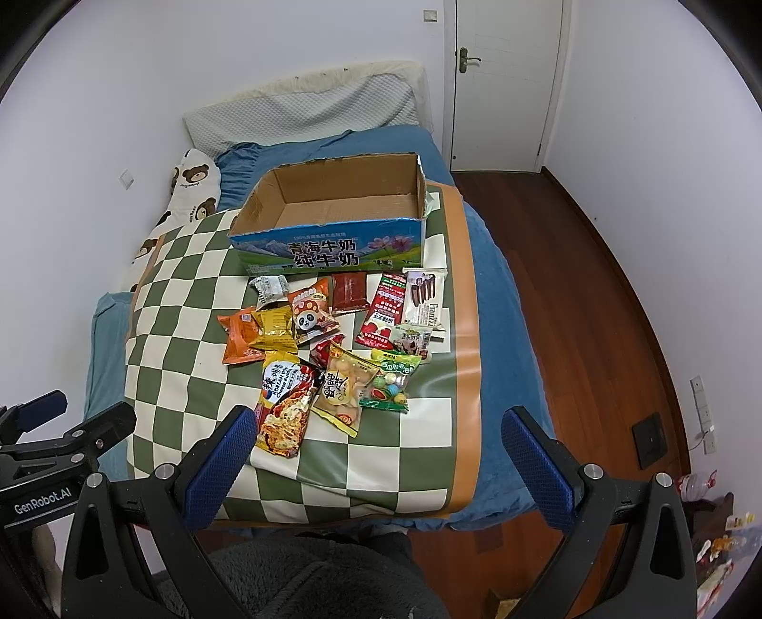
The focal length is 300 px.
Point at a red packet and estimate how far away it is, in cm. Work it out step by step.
Location: (385, 312)
Edge pixels: (370, 306), (401, 315)
Size in pixels = √((401 - 370)² + (315 - 306)²) = 32 px
True size ≈ 5.2 cm
Distance = focal length · true size / size in pixels = 300 · 5.2 / 32 = 48.8 cm
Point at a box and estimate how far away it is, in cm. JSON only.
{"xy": [347, 214], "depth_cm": 60.4}
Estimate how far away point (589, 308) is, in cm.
134.5
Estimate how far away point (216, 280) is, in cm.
55.5
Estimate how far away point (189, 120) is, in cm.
126.8
